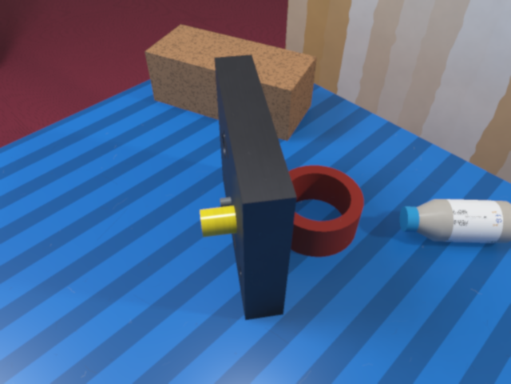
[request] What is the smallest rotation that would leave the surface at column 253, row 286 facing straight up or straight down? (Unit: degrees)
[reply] About 90°.
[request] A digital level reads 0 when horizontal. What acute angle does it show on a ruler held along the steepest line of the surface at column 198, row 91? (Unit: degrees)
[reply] About 90°.
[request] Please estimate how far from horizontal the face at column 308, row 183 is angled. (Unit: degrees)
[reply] About 90°.
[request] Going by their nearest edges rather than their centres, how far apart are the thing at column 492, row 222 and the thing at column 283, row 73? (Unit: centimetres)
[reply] About 20.1cm.
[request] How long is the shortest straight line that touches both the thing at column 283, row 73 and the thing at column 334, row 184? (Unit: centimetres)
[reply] About 10.5cm.
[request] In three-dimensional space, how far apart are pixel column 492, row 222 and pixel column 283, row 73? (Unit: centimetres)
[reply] About 32.7cm.
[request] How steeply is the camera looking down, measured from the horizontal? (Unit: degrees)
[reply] About 47°.
